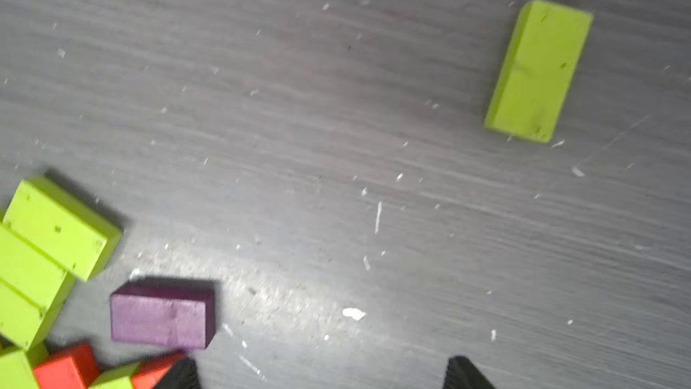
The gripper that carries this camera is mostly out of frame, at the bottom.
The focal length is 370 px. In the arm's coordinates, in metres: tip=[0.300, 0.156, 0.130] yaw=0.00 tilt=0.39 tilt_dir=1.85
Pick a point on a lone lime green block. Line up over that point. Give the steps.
Lone lime green block: pixel (538, 70)
Going straight down, the gripper lands at: (354, 242)
Gap right in the picture ≈ 0.088 m
Gap up in the picture ≈ 0.086 m
Picture right, in the arm's axes = (cos(yaw), sin(yaw)) = (cos(0.00), sin(0.00)) = (1.000, 0.000)
Picture up, in the arm's axes = (-sin(yaw), cos(yaw)) = (0.000, 1.000)
Move = gap right × picture right + gap up × picture up = 0.088 × (1.000, 0.000) + 0.086 × (0.000, 1.000) = (0.088, 0.086) m
Target = tip + move = (0.300, 0.156) + (0.088, 0.086) = (0.388, 0.242) m
Length of the move = √(0.088² + 0.086²) = 0.123 m
Already lined up (within 0.02 m)? 0.123 ≥ 0.02, so no
